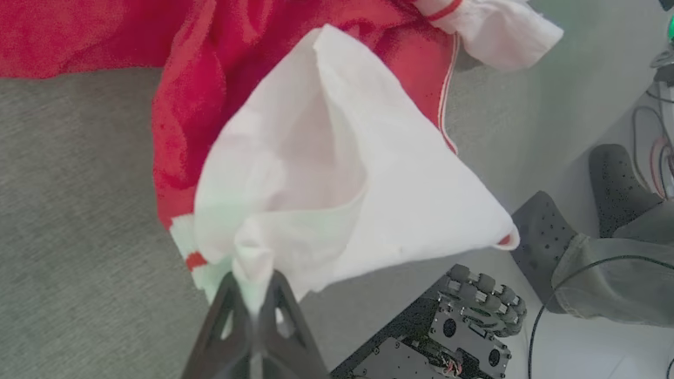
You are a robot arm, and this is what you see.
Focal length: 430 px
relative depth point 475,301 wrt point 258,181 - 18.5 inches
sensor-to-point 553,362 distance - 37.3 inches
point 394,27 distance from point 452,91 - 2.6 inches
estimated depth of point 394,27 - 9.4 inches
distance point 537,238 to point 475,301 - 13.6 inches
